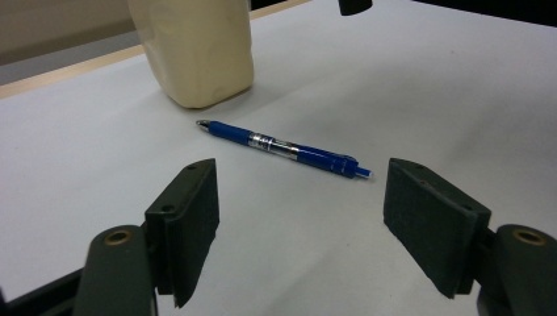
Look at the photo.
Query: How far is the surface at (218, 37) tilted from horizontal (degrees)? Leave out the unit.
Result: 87
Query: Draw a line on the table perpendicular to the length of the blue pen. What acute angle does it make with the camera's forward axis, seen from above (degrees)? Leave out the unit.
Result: 26
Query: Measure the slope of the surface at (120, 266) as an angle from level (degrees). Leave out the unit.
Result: 22
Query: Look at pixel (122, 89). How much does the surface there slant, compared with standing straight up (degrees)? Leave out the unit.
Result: 90
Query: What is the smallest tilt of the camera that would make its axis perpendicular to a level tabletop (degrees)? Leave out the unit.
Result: 47
